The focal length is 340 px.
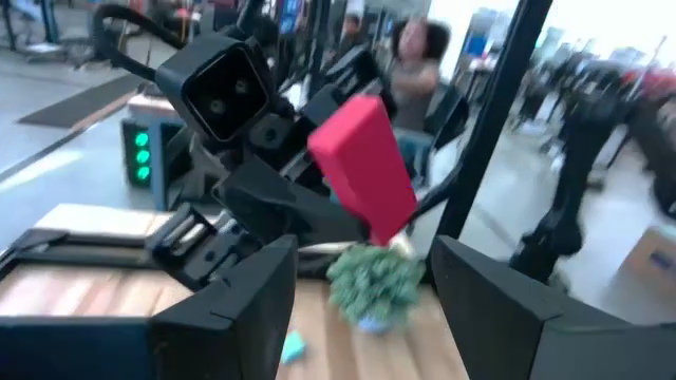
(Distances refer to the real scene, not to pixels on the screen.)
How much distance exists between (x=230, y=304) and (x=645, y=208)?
202.84 inches

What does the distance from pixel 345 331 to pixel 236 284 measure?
0.52 meters

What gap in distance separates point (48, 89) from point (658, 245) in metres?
6.07

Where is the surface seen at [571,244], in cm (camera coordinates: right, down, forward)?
(46.1, 10.2, 67.5)

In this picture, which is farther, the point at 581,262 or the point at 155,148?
the point at 581,262

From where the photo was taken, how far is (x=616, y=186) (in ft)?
14.42

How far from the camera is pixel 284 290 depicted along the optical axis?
0.09 m

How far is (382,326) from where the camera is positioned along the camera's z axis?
1.766 feet

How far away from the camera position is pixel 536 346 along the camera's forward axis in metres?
0.06

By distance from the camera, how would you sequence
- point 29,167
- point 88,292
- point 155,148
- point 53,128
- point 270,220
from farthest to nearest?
1. point 53,128
2. point 29,167
3. point 155,148
4. point 88,292
5. point 270,220

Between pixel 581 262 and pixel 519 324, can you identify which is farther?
pixel 581 262

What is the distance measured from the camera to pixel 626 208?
150.07 inches

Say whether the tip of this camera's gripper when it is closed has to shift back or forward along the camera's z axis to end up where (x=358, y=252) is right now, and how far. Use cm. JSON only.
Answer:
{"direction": "forward", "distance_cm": 41.7}

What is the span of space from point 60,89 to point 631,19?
6.50 metres

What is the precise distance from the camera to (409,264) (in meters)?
0.52

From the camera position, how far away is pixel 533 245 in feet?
2.34

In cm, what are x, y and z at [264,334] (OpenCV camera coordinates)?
(-1.6, 3.0, 7.2)

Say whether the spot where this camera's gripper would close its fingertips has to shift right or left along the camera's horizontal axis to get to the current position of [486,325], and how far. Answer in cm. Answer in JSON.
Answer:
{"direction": "right", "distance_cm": 2.3}

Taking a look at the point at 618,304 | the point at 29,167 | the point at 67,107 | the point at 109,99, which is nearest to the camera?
the point at 618,304

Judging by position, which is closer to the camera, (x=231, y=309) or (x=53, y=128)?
(x=231, y=309)

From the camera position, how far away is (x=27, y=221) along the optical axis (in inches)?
77.07

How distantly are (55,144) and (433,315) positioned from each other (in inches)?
135.42

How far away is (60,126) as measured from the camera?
311.2 centimetres

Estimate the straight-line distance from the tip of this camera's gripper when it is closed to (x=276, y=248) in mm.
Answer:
33

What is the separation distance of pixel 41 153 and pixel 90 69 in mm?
2927

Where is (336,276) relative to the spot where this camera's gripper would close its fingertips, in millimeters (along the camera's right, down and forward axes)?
(-16, 107, 413)

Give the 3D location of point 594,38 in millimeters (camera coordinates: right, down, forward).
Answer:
(2965, -1808, 3951)
